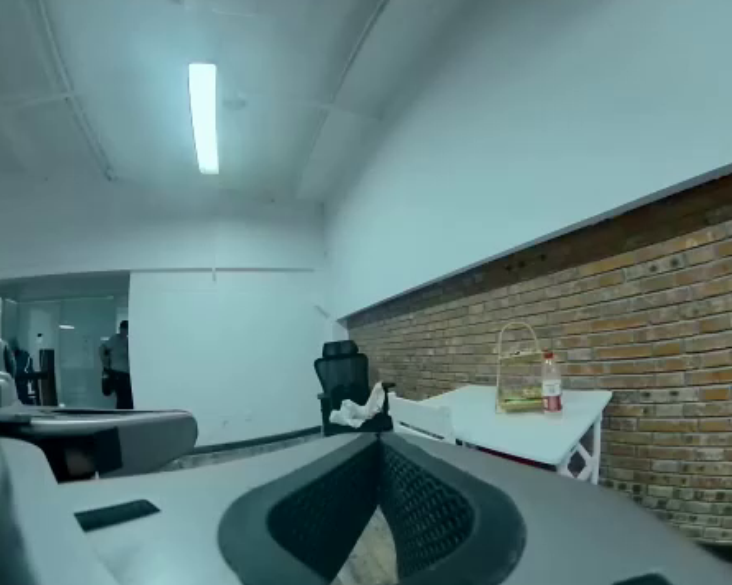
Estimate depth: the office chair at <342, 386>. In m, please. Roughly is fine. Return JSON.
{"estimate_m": 2.12}

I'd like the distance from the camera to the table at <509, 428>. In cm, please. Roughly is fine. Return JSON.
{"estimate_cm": 64}

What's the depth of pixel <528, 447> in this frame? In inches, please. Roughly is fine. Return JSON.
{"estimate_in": 19}

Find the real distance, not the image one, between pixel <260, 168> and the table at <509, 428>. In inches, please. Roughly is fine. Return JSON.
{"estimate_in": 127}

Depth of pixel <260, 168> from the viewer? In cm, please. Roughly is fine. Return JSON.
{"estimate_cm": 268}

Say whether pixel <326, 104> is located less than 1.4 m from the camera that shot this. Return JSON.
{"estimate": false}

